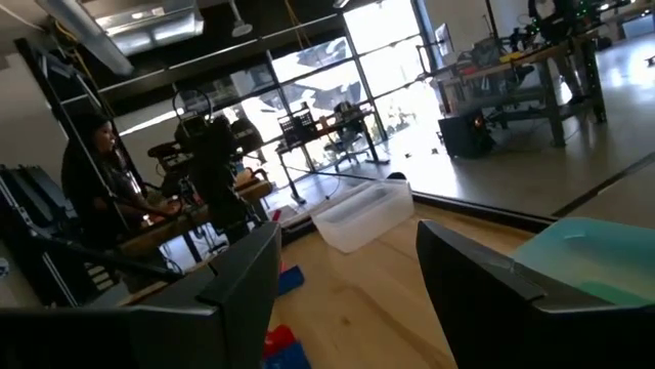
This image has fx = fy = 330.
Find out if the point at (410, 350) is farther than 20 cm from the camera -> Yes.
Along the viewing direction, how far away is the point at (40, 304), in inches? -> Approximately 24.2 in.
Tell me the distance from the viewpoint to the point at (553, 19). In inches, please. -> Approximately 112.4 in.
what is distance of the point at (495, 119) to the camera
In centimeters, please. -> Approximately 351.1 cm.
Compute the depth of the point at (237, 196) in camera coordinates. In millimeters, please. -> Approximately 717 mm.
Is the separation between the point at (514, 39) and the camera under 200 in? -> Yes.
